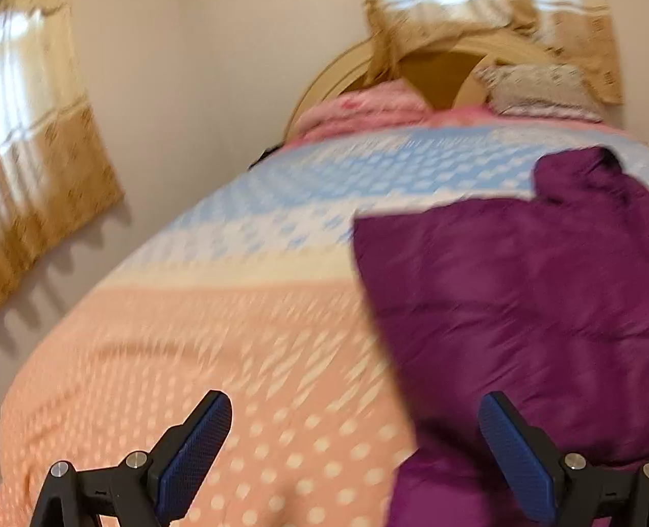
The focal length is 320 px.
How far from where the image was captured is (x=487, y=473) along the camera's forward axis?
10.8cm

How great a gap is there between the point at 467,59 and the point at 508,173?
1.27 metres

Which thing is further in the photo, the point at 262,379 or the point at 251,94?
the point at 251,94

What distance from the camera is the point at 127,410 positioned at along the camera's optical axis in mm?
235

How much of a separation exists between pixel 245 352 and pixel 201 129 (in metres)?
2.04

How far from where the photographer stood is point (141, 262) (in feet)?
1.96

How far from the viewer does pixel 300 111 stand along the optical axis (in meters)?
1.79

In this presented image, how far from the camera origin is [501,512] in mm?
89

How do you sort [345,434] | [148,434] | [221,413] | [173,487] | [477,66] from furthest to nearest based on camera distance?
[477,66]
[148,434]
[345,434]
[221,413]
[173,487]

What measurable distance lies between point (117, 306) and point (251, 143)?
1.85 meters

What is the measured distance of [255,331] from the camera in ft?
0.94

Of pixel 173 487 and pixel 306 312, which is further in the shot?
pixel 306 312

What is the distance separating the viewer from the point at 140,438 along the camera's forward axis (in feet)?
0.66

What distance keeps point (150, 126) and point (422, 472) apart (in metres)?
1.96

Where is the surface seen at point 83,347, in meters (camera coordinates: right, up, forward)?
(-0.361, -0.107, 0.354)

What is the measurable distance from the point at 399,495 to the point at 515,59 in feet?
6.04

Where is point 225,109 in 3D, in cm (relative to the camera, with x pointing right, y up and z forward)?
(-71.2, 110.0, 196.7)

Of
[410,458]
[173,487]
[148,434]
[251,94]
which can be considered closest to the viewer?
[173,487]

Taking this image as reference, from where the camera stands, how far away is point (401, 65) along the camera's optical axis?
1429 mm

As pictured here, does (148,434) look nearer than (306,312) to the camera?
Yes

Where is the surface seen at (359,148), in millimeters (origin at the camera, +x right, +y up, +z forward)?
(102, 356, 921)

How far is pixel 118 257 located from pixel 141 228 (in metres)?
0.21

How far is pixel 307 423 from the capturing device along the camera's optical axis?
0.614 ft
